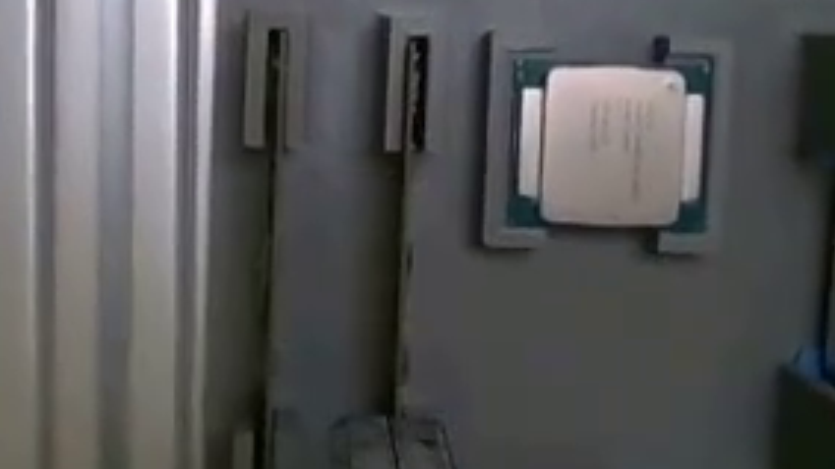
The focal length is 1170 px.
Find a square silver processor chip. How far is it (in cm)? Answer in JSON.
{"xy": [618, 163], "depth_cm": 30.6}
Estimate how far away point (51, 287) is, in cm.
33.0
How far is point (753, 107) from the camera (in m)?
0.319
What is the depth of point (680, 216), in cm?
31.0
